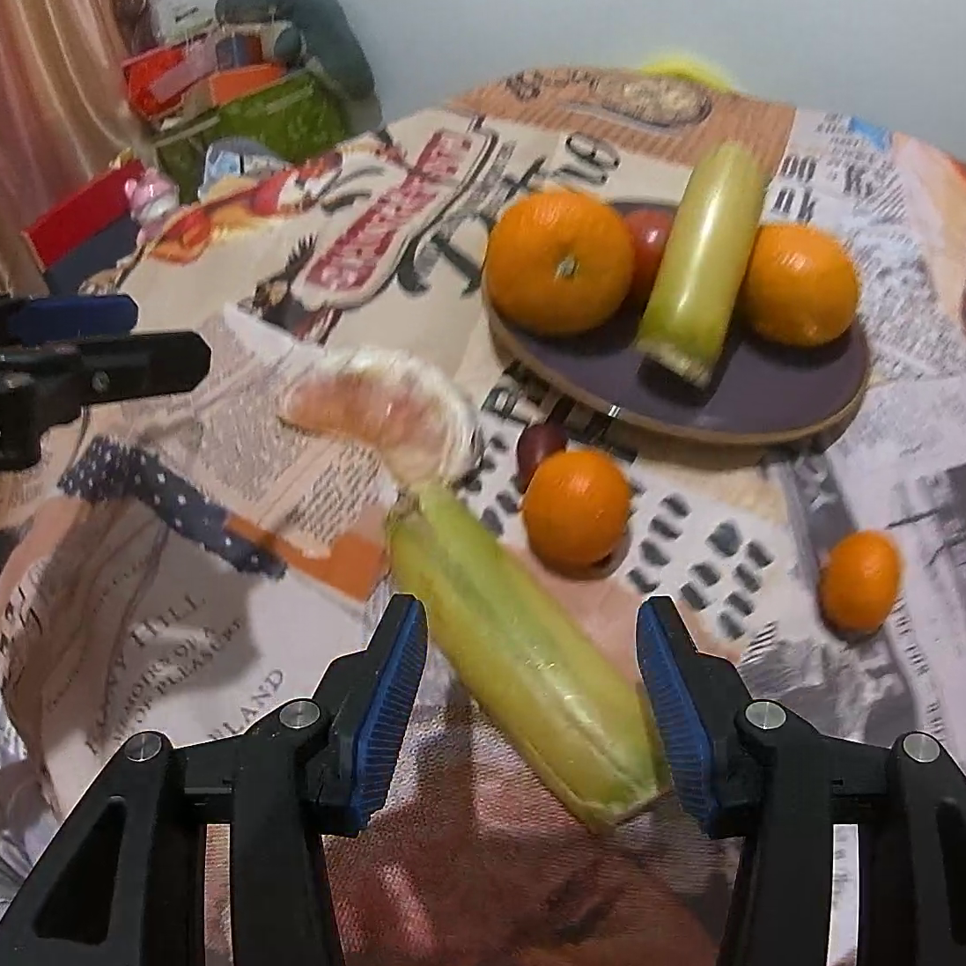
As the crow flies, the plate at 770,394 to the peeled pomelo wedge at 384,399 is 0.164 metres.
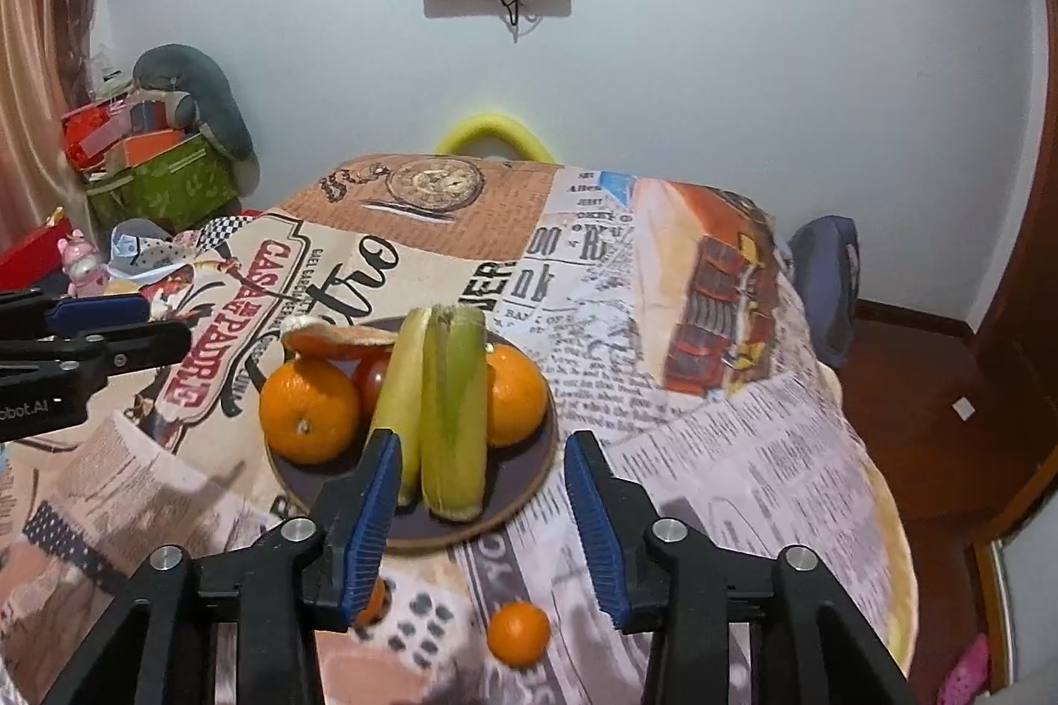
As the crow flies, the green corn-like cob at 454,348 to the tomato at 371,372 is 0.079 metres.
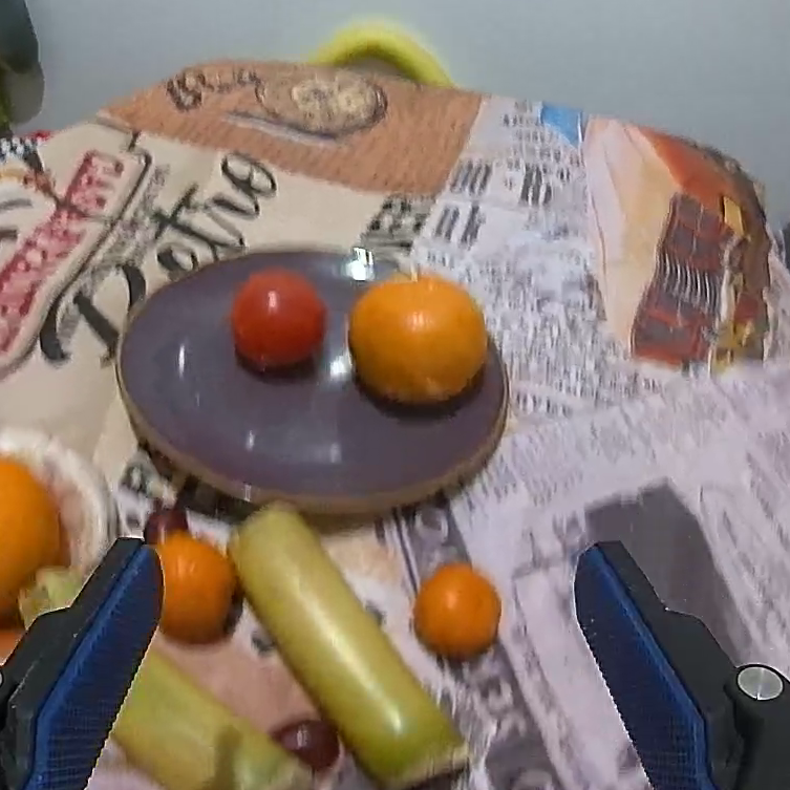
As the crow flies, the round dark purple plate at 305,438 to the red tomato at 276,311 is 0.062 metres.
